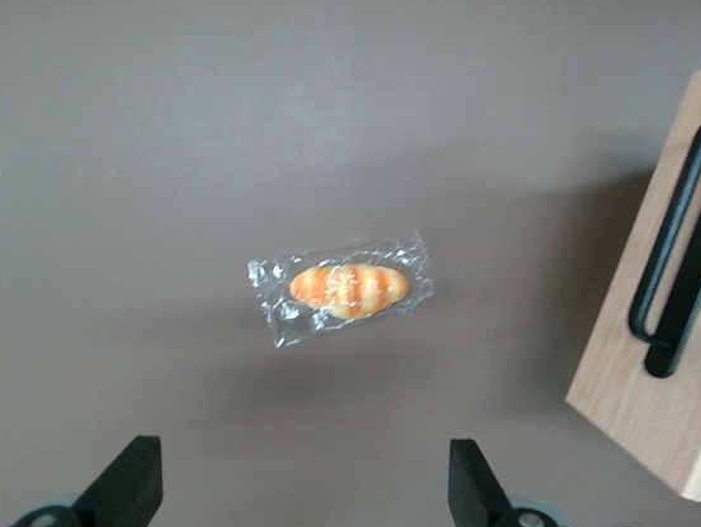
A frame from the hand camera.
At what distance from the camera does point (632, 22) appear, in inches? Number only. 22.0
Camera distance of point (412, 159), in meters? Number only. 0.558
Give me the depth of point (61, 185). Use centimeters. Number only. 52.4
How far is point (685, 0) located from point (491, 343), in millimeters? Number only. 445
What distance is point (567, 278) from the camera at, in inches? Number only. 23.4
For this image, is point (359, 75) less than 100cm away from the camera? Yes.
